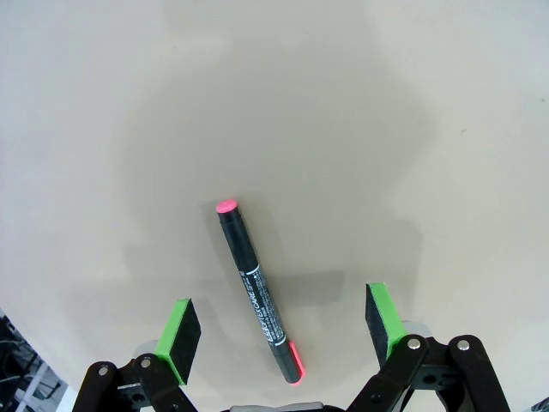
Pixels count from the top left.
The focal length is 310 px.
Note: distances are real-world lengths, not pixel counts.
The Euclidean distance from the point at (287,298) to the point at (338,184) measures 69 mm.
The z-distance from the camera to the point at (287,298) is 164 mm.
The point at (384,183) lies at roughly 133 mm from the camera.
Of the point at (338,184) and the point at (177,35), nearest the camera position is the point at (177,35).
The camera sees the point at (81,21) at a depth of 101 mm.
The vector from the point at (177,35) to the point at (175,16) has a length of 8 mm.
